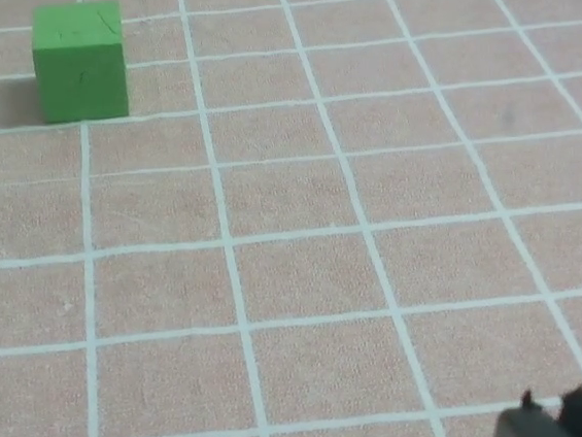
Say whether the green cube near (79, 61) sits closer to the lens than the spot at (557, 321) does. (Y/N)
N

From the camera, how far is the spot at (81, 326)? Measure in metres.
0.289 metres

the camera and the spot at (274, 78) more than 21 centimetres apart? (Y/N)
Y

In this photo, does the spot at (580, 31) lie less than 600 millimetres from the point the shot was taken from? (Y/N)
Y

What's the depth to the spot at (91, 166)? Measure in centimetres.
34.9 centimetres

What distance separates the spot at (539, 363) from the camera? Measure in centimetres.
28.4 centimetres

